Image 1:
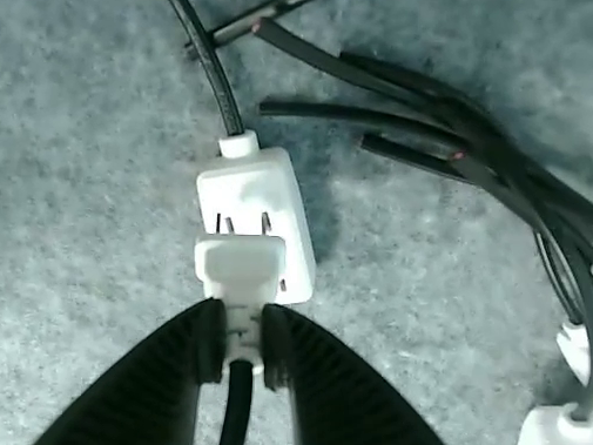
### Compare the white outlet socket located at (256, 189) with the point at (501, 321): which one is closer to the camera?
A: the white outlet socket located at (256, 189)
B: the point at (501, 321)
A

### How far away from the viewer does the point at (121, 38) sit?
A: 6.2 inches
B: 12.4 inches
A

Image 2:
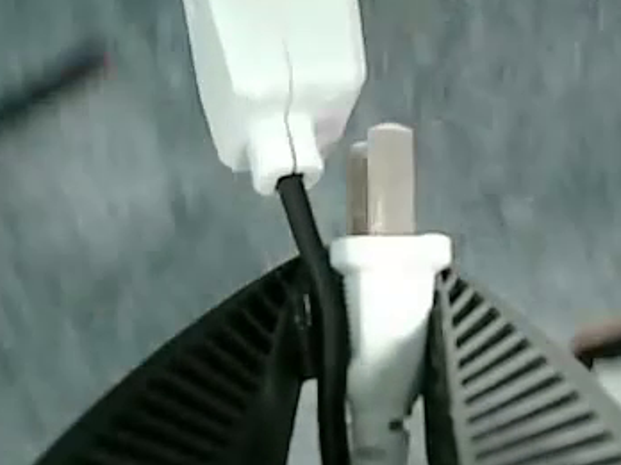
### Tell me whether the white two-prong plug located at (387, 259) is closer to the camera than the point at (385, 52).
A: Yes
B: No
A

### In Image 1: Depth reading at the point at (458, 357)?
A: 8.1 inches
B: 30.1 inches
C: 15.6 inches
A

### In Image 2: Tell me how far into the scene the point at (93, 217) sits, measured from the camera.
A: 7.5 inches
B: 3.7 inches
A

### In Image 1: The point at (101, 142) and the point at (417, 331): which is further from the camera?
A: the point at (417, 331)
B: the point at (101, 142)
A

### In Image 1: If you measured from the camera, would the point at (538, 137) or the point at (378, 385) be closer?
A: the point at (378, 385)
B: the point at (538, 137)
A

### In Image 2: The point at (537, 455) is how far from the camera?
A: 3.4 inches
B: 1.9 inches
A

